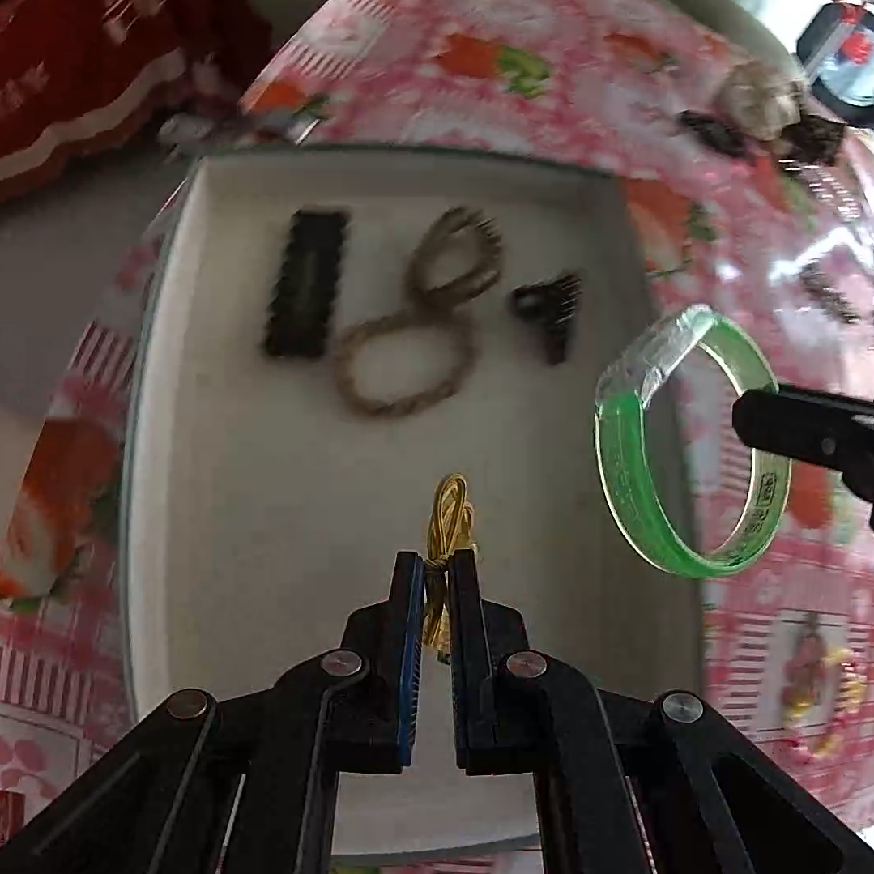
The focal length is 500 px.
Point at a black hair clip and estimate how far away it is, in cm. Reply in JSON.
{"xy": [547, 305], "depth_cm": 20.7}
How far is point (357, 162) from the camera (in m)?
0.208
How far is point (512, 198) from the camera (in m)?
0.233
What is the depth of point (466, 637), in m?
0.088
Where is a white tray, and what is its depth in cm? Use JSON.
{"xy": [272, 506], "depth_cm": 18.2}
